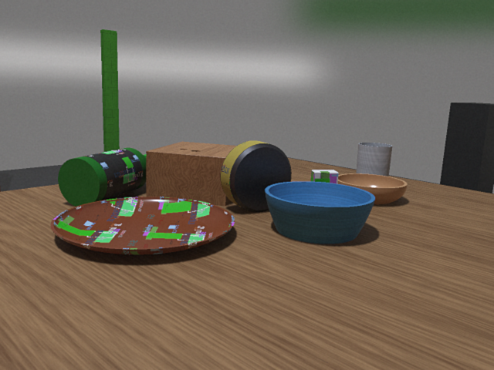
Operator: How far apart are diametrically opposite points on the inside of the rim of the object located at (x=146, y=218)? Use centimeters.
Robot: 17
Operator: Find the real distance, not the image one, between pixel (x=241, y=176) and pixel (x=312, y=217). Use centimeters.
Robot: 12
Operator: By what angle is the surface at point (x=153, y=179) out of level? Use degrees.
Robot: 90
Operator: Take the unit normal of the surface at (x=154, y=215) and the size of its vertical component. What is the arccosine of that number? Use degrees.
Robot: 2
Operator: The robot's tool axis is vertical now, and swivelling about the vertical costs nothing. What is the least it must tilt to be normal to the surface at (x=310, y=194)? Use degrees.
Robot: 73
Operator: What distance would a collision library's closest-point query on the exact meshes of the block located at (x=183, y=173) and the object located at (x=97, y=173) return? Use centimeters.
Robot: 1
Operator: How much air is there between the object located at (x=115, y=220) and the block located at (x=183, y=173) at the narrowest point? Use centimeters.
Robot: 4
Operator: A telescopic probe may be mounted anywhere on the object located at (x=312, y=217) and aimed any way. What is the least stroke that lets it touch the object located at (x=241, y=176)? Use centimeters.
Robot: 2
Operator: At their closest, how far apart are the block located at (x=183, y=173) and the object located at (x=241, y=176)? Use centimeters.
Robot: 1
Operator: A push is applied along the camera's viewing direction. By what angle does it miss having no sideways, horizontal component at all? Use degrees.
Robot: 78
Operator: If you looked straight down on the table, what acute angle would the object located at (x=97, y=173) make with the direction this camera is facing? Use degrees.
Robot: 19
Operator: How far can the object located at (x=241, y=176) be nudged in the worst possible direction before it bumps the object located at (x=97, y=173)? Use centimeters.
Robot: 12
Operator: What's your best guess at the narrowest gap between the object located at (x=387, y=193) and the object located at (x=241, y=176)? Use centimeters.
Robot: 9
